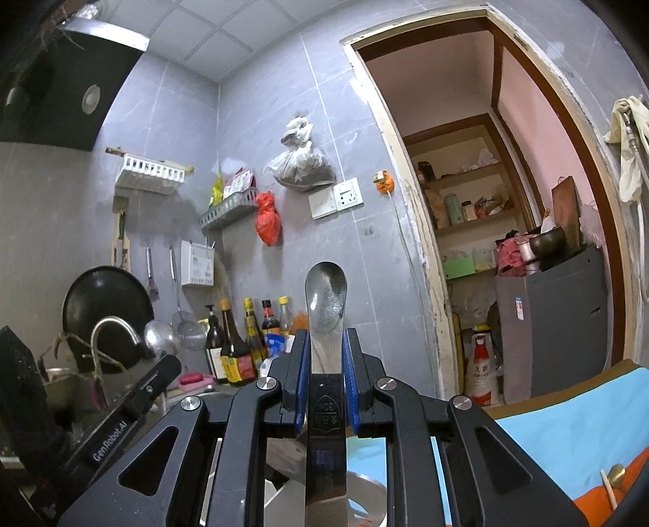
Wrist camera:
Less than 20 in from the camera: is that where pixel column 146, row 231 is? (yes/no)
No.
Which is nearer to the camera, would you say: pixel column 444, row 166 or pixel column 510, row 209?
Measured from the camera, the closer of pixel column 444, row 166 and pixel column 510, row 209 is pixel column 510, row 209.
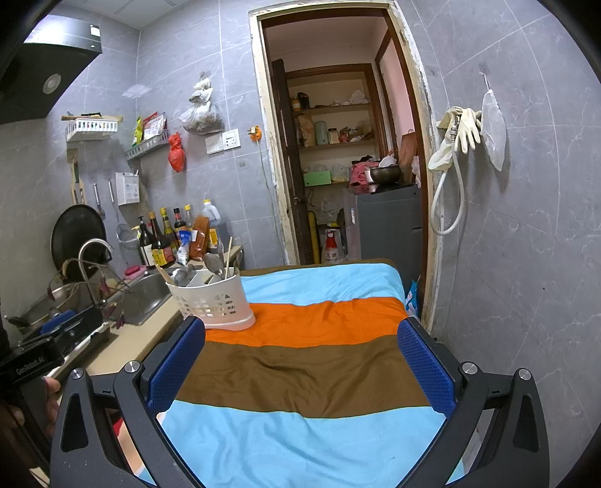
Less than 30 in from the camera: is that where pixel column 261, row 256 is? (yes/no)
No.
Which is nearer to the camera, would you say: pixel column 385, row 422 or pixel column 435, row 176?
Measured from the camera, the closer of pixel column 385, row 422 and pixel column 435, row 176 is pixel column 385, row 422.
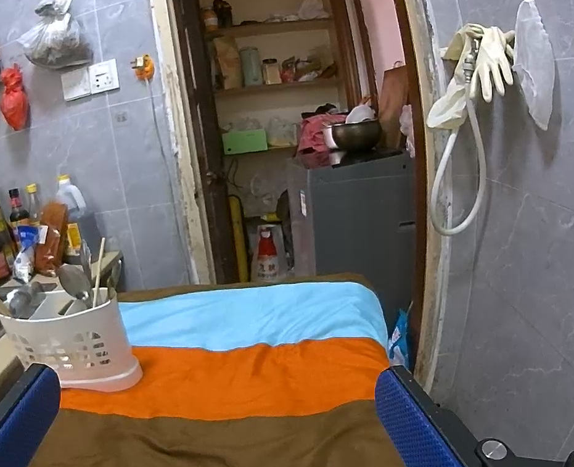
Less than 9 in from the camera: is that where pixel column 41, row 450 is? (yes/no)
No.
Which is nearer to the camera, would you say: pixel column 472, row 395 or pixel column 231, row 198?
Measured from the camera, the closer of pixel column 472, row 395 and pixel column 231, row 198 is pixel column 472, row 395.
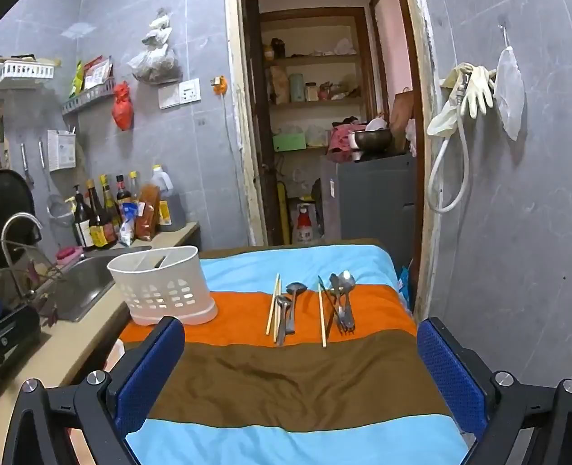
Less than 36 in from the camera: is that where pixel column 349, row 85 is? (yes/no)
No.
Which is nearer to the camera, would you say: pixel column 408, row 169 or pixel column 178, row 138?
Measured from the camera, the closer of pixel column 408, row 169 and pixel column 178, row 138 is pixel column 178, row 138.
